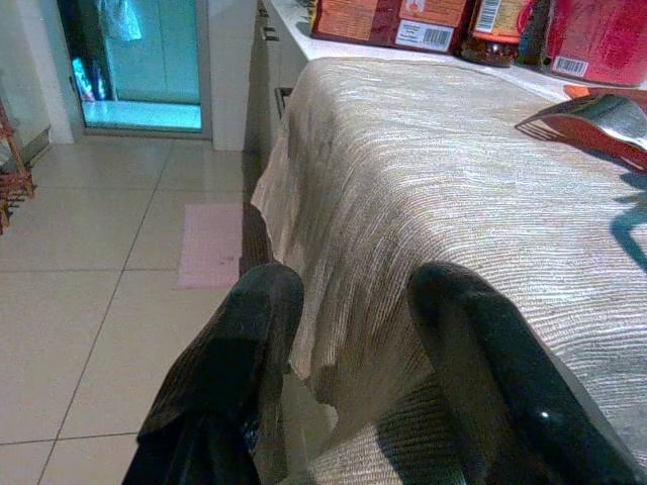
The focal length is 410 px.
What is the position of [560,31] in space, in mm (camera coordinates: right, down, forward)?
(237, -216, 415)

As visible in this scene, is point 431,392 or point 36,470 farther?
point 36,470

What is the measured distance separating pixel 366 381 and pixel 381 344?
0.062 feet

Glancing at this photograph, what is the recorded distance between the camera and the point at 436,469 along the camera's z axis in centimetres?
8.4

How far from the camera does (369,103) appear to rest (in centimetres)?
24.6

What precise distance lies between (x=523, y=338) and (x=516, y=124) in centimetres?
20.4

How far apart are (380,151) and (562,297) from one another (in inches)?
4.15

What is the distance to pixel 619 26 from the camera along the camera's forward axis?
38.6 cm

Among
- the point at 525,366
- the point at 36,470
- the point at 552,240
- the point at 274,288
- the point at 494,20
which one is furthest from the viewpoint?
the point at 36,470

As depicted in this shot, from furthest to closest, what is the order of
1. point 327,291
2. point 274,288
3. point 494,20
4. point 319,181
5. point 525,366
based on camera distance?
point 494,20, point 319,181, point 327,291, point 274,288, point 525,366

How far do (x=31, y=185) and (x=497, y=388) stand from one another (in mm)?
1529

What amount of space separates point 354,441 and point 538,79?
438 millimetres

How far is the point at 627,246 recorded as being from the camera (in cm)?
13.2

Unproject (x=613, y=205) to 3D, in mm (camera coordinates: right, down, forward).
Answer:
(111, -15, 159)

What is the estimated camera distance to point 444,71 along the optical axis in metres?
0.350

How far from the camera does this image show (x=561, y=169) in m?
0.185

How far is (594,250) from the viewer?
0.416 ft

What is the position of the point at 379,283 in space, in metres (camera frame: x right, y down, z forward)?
(0.018, 0.014, 0.143)

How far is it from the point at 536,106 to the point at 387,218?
20.5 centimetres

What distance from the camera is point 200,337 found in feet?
0.228

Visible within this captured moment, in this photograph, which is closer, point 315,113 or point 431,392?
point 431,392

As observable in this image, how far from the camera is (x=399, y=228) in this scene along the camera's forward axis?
138mm
